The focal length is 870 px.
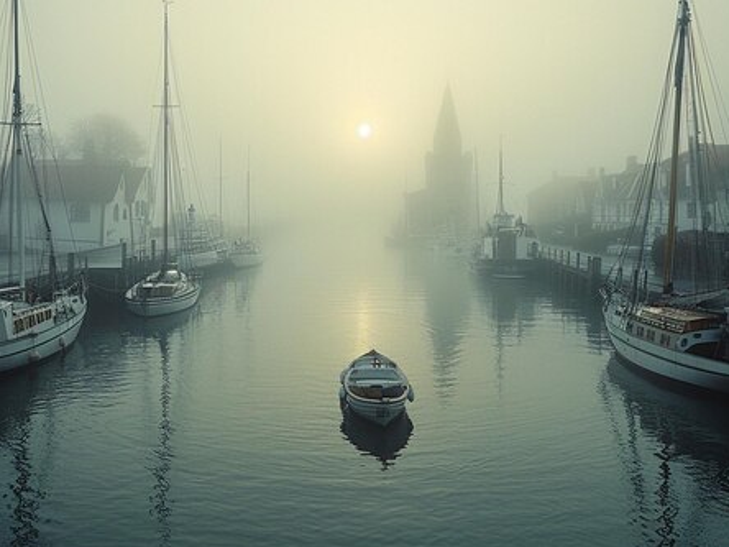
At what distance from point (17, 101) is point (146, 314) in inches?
732

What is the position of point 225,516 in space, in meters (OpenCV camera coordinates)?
(-3.52, 6.17, 21.94)

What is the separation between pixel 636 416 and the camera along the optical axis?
108 ft

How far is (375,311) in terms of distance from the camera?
2629 inches

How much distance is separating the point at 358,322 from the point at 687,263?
23.7 meters

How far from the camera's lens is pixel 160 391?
119 feet

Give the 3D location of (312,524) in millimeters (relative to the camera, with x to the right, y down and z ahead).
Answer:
(-1281, 6209, 21416)

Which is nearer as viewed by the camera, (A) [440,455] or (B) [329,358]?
(A) [440,455]

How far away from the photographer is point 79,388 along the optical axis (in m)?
36.8

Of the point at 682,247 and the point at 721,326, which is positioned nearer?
the point at 721,326

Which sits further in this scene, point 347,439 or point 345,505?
point 347,439

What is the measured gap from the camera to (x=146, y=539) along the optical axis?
20429mm

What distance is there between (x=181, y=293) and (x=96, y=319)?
6456 mm

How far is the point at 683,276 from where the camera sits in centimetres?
6183

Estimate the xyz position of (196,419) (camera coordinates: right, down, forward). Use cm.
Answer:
(-620, 538, 3180)

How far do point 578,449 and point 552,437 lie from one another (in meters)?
1.52

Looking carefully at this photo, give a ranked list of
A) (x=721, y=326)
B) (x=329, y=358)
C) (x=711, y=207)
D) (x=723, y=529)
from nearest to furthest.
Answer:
(x=723, y=529), (x=721, y=326), (x=329, y=358), (x=711, y=207)

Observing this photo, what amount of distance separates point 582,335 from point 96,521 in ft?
122

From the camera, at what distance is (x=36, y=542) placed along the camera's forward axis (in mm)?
20225

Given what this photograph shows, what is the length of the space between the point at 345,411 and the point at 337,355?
14.2m

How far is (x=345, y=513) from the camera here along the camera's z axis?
22.2 metres

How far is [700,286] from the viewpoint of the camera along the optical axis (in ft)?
176

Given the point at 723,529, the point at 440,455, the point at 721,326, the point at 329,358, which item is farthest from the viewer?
the point at 329,358
